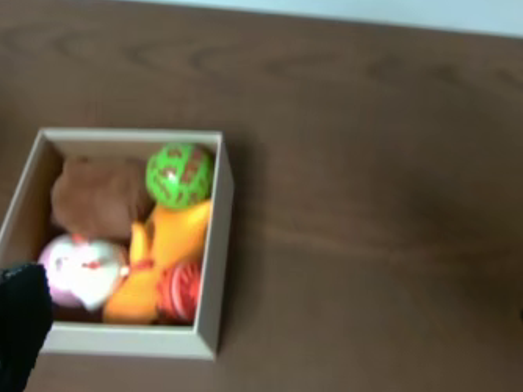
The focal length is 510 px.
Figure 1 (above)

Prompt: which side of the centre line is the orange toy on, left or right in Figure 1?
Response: left

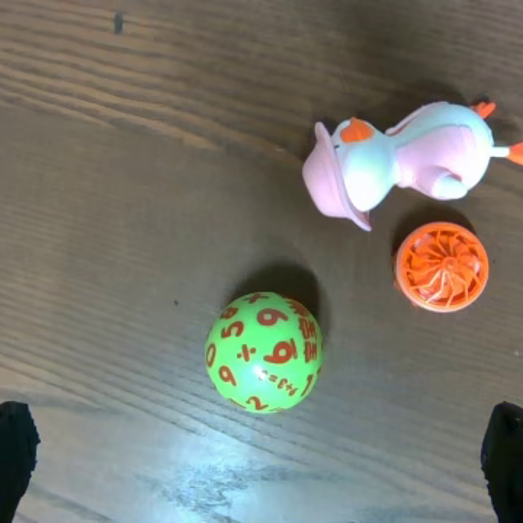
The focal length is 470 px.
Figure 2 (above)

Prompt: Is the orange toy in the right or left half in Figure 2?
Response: right

